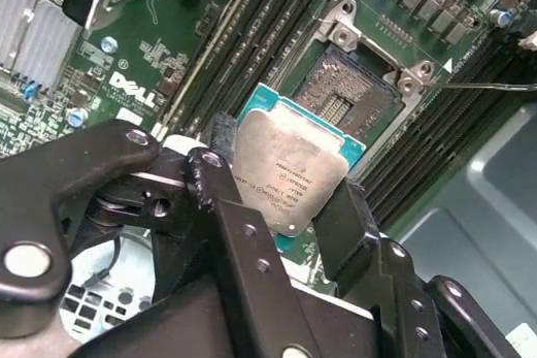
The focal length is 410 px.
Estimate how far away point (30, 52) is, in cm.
20.4
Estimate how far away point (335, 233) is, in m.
0.138
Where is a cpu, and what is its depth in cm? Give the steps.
Pixel: (291, 161)
Endpoints: (236, 133), (327, 201)
Span in pixels = sqrt((327 - 236)^2 + (201 - 133)^2) = 114 px
Actual span: about 4.2 cm
Distance = focal length * actual span / span in pixels = 410 * 4.2 / 114 = 15.1 cm
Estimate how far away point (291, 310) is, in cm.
7.1
